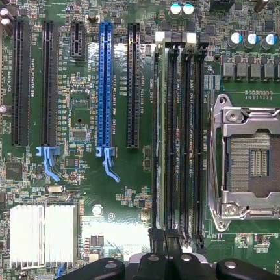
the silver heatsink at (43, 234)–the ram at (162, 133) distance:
11.2 cm
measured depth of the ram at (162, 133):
18.8 cm
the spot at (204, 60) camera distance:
19.3 cm
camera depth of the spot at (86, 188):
19.2 cm
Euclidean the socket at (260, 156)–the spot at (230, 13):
11.3 cm
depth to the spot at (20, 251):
18.2 cm
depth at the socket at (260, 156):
19.0 cm
